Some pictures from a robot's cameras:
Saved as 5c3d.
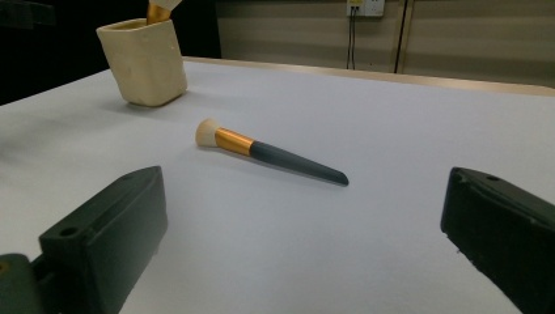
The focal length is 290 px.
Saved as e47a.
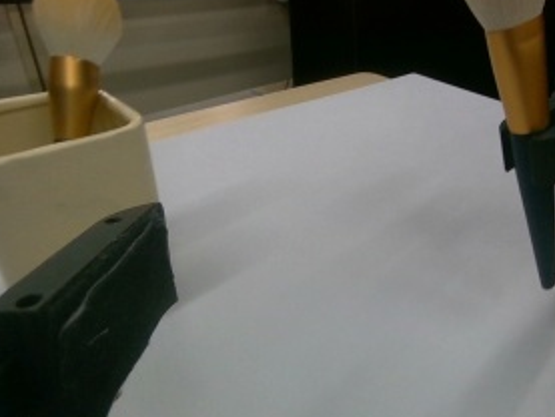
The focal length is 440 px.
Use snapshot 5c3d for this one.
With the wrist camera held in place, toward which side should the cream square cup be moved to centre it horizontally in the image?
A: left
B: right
B
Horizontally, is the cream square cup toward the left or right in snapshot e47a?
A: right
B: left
B
